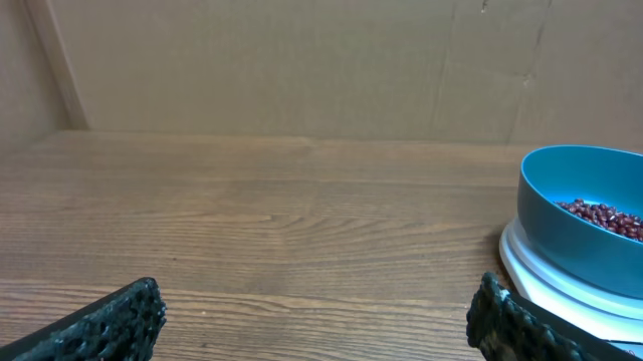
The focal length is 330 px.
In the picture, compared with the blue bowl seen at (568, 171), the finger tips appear lower.
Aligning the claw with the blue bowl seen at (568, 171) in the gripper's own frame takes 265 mm right and 72 mm down.
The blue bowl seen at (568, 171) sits 370 mm from the gripper's fingertips.
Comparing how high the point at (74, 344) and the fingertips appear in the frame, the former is lower.
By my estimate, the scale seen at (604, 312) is 255 mm from the camera.
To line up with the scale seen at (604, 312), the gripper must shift right.
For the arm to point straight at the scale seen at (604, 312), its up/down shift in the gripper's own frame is 133 mm down.
